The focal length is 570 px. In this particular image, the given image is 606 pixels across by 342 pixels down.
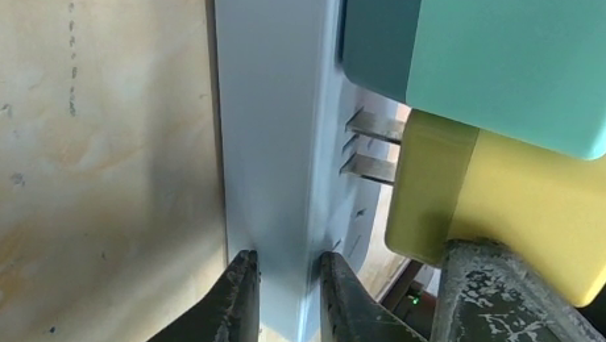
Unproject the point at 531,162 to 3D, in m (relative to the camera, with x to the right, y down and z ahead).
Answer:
(0.040, -0.001, 0.101)

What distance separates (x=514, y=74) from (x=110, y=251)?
0.082 metres

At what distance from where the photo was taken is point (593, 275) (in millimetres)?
109

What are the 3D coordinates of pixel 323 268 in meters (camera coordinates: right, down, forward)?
(0.005, 0.024, 0.140)

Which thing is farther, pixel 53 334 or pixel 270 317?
pixel 270 317

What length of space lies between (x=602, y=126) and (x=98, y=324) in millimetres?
102

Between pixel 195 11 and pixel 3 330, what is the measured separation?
0.067 meters

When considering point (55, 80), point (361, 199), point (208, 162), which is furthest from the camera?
point (361, 199)

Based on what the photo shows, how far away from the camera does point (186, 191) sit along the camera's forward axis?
0.426 feet

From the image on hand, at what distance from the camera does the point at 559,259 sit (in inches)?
4.30

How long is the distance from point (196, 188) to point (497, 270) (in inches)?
2.68

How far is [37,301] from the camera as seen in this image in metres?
0.100

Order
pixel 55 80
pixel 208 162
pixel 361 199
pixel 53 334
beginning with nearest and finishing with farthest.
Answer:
1. pixel 55 80
2. pixel 53 334
3. pixel 208 162
4. pixel 361 199

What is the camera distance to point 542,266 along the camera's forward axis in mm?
112

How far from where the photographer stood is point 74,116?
0.092 meters

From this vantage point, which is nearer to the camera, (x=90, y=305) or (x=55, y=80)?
(x=55, y=80)

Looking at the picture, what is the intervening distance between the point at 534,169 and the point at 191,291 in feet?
0.302

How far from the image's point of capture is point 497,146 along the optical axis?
10.2 cm

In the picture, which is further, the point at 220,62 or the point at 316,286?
the point at 316,286

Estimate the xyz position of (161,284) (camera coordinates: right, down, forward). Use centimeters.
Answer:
(-3.4, 2.7, 13.5)

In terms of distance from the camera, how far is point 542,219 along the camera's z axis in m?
0.105

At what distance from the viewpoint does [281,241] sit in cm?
13.9

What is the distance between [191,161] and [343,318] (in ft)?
0.161
